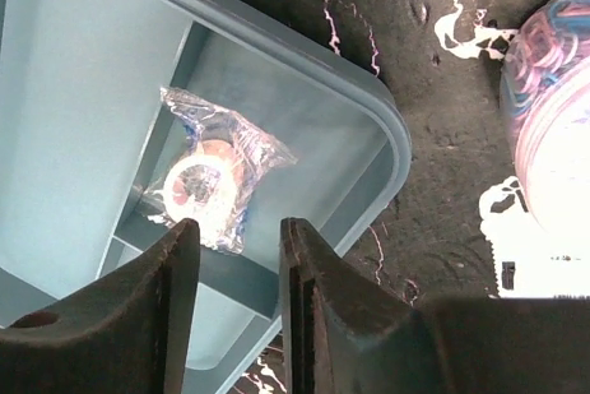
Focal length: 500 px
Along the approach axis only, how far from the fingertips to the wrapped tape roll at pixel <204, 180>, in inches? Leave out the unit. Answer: 1.2
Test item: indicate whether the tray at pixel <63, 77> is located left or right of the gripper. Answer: left
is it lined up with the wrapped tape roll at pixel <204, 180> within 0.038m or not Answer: Yes
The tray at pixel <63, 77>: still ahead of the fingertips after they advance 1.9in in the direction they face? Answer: Yes
